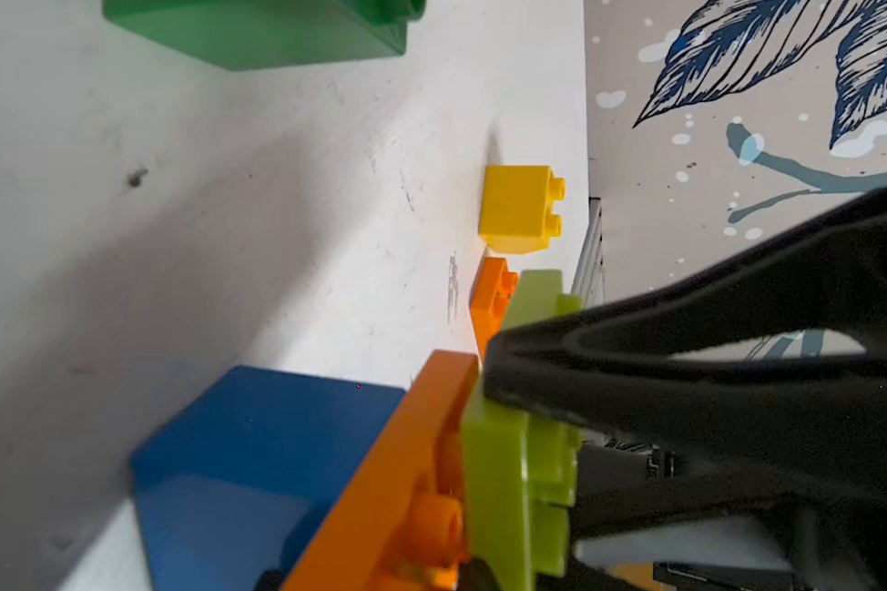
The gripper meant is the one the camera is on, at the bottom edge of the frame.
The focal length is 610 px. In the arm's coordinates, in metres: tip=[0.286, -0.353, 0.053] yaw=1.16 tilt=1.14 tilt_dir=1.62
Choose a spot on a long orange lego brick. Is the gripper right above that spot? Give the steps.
Long orange lego brick: at (376, 559)
Going straight down, the gripper lands at: (236, 549)
Offset right in the picture ≈ -0.016 m (measured parallel to the ground, though from here the point appears right of the landing spot)
Offset up in the picture ≈ 0.015 m
Picture right, in the arm's axes = (cos(yaw), sin(yaw)) = (cos(1.16), sin(1.16)) = (0.399, 0.917)
Picture up, in the arm's axes = (-sin(yaw), cos(yaw)) = (-0.917, 0.399)
Move = offset right × picture right + offset up × picture up = -0.016 × (0.399, 0.917) + 0.015 × (-0.917, 0.399) = (-0.020, -0.009) m
Target = tip + move = (0.286, -0.353) + (-0.020, -0.009) = (0.266, -0.362) m
Distance to move = √((-0.020)² + (-0.009)²) = 0.022 m
Lined up (within 0.02 m)? 0.022 ≥ 0.02, so no
